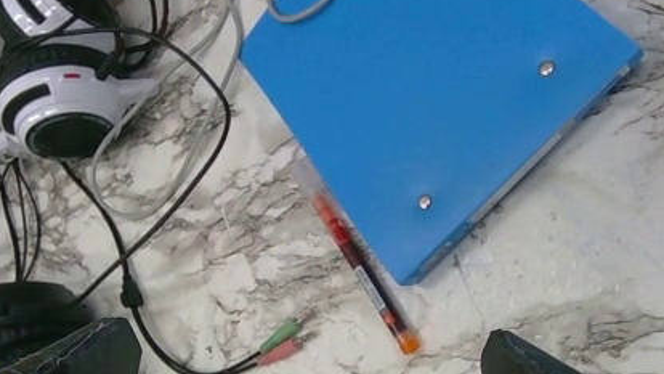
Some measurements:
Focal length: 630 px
In the camera view, is neither 'the gripper is left of the white-and-black headphones' nor 'the white-and-black headphones is right of the gripper' false?
1) no
2) yes
1
Starting at the middle of the photo, does the path to the white-and-black headphones head away from or towards the left border?
1) away from
2) towards
2
